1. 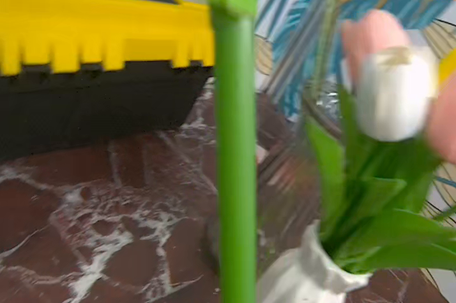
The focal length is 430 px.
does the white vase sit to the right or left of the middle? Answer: Right
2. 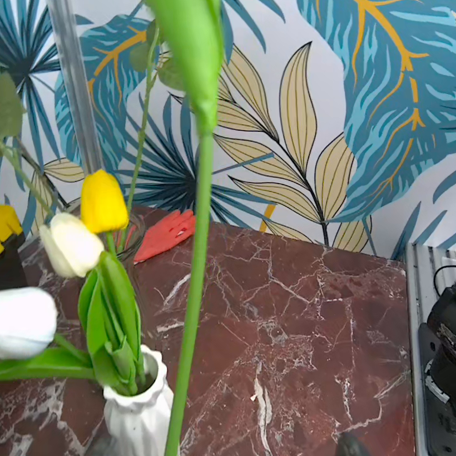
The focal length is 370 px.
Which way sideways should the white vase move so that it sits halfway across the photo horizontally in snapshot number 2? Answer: Right
